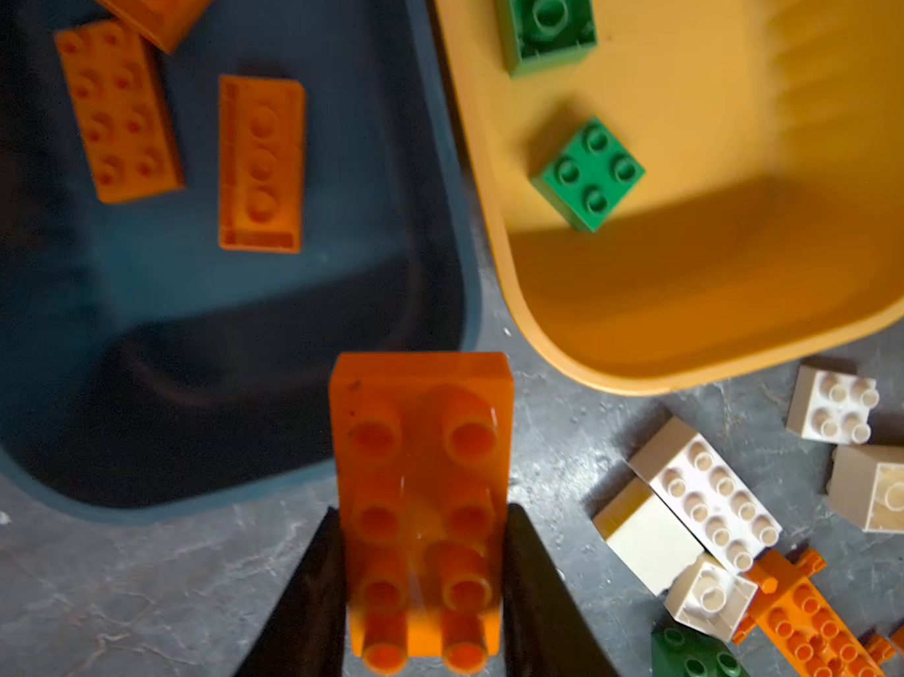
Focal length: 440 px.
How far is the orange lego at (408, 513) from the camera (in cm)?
7.6
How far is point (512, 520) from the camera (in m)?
0.086
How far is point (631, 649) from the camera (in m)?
0.229
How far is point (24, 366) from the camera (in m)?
0.151
